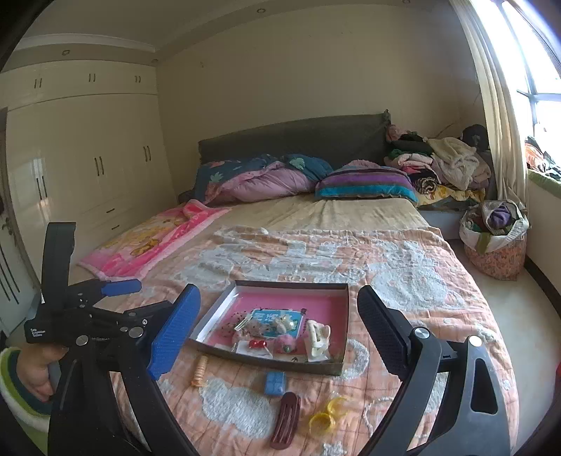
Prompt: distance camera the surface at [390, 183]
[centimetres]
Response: About 114.0 centimetres from the camera.

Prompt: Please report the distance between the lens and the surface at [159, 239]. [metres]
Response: 1.017 metres or so.

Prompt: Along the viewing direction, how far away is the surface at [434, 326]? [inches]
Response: I'd estimate 12.3 inches.

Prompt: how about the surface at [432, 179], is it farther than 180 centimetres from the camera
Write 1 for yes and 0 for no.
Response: 0

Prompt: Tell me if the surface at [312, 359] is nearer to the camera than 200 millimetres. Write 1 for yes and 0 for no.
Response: 0

